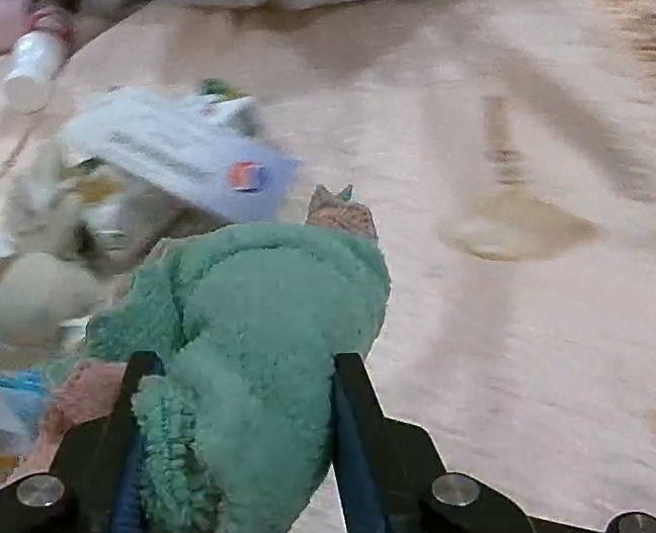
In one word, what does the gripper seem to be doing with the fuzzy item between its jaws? Grasping.
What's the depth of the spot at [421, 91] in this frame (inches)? Approx. 13.8 inches
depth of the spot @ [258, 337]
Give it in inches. Approx. 4.4 inches
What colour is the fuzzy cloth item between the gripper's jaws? The fuzzy item is green.
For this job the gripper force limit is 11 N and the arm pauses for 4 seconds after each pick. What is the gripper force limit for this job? It is 11 N.
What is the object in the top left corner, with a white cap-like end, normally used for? It looks like a bottle, which is normally used for holding liquid.
